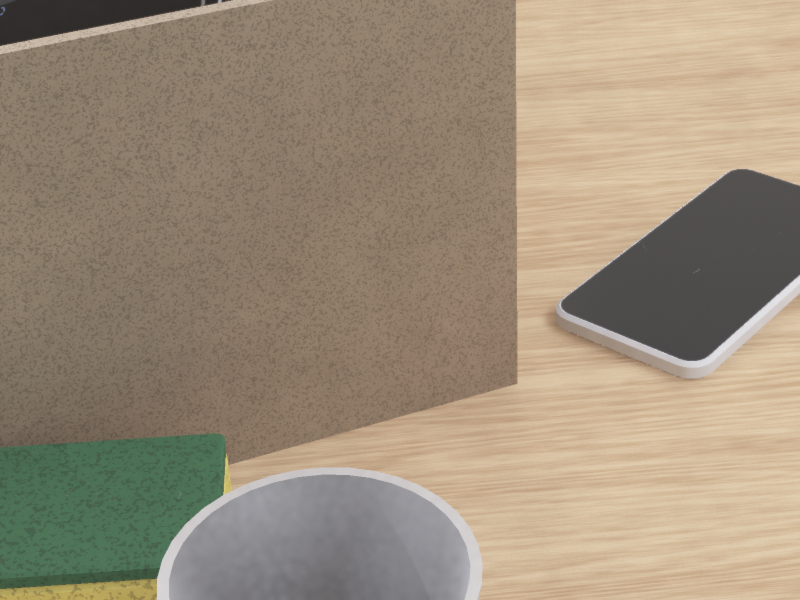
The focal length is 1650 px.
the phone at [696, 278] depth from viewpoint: 65.5 cm
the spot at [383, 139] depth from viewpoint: 53.9 cm
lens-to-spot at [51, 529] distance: 49.8 cm
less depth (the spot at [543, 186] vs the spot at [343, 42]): the spot at [343, 42]
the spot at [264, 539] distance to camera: 44.4 cm
